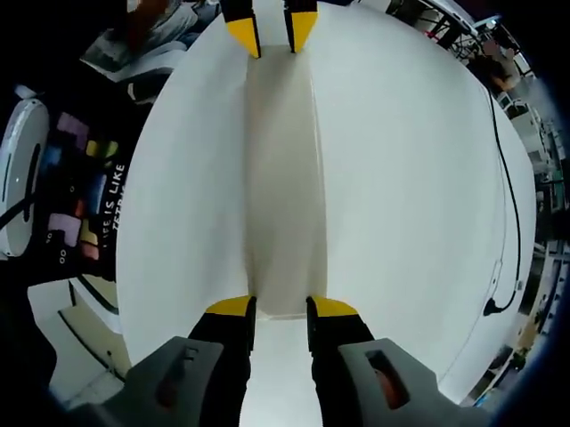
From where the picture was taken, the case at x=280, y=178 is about 13 centimetres away.
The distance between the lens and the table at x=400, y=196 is 15 centimetres.
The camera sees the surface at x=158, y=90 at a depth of 15 centimetres.
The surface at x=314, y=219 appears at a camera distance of 13 centimetres.
